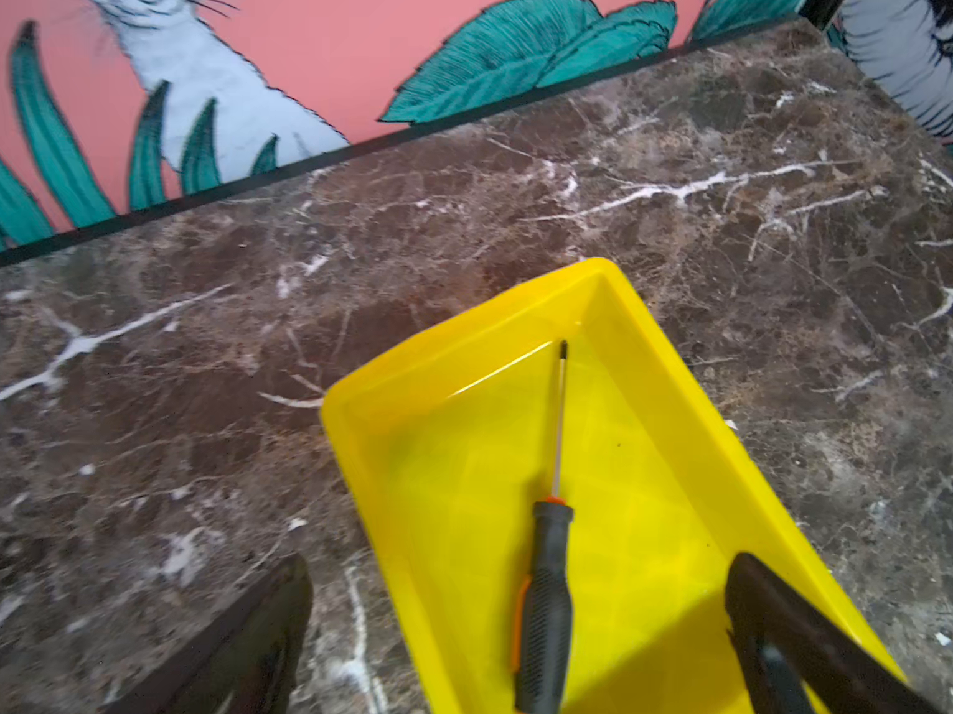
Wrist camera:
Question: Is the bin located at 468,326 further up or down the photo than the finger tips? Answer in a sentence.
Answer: In the photo, the bin located at 468,326 appears further up.

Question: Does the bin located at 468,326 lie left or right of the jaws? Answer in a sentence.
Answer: Horizontally, the bin located at 468,326 is offset from the gripper to the left.

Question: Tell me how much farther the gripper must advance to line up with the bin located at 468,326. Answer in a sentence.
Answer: Only counting the approach direction, the bin located at 468,326 is forward of the fingertip plane by 15 centimetres.

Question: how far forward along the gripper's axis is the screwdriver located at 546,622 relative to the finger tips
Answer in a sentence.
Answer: The screwdriver located at 546,622 lies ahead of the gripper tips, along the gripper axis, by 7 centimetres.

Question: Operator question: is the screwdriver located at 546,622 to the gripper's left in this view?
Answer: No

